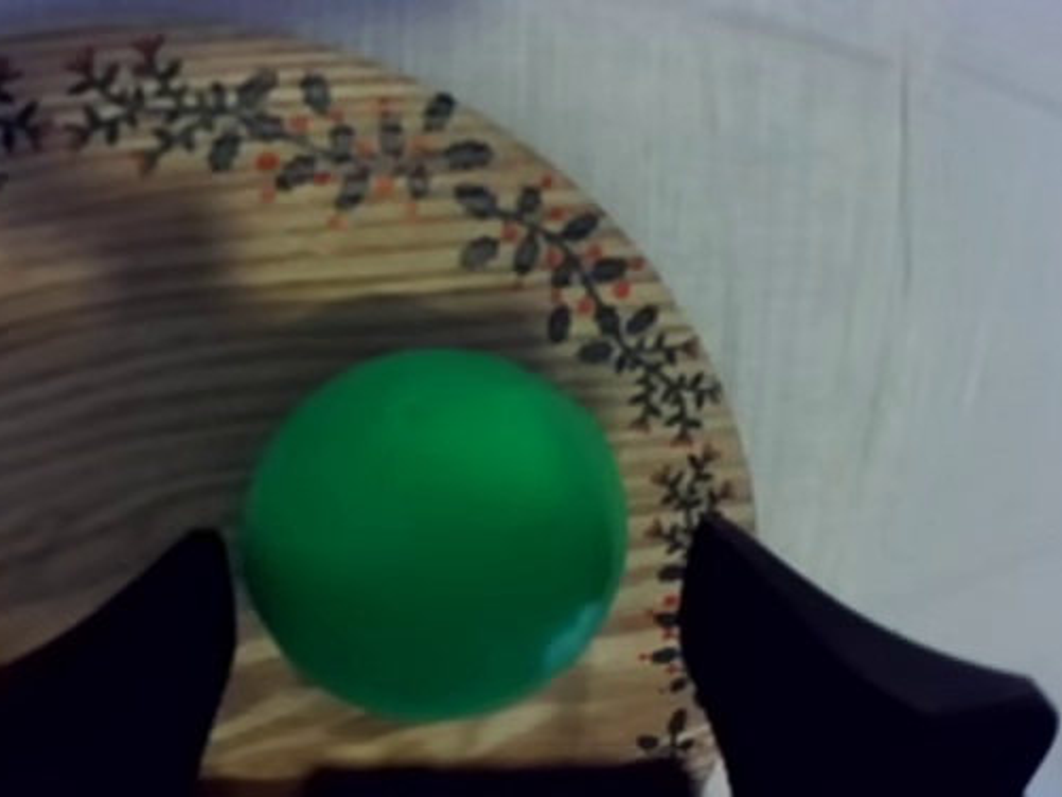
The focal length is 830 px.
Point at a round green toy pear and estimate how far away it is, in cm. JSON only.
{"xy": [437, 518], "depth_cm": 12.9}
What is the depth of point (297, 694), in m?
0.191
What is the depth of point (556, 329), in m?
0.182
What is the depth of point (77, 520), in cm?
16.3
